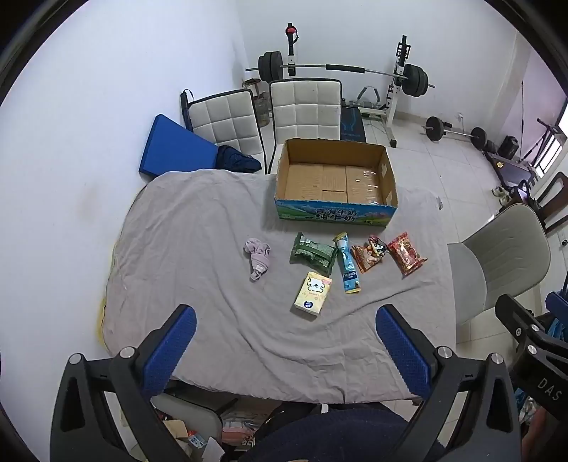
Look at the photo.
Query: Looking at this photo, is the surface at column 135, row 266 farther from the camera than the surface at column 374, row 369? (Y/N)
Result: Y
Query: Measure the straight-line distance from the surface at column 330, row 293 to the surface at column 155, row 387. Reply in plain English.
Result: Around 49.1 centimeters.
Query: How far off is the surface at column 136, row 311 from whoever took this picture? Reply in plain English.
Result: 51.7 centimeters or so.
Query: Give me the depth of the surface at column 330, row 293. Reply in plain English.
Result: Somewhere near 52.3 centimeters.
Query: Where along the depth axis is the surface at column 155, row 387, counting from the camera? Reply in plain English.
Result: The camera is 6.6 centimeters from the surface at column 155, row 387.
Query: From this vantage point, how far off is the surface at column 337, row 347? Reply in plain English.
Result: About 45.7 centimeters.
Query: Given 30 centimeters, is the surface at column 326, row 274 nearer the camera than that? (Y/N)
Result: N
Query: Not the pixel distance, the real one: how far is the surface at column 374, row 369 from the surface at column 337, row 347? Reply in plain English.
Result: Around 11.1 centimeters, point to point.
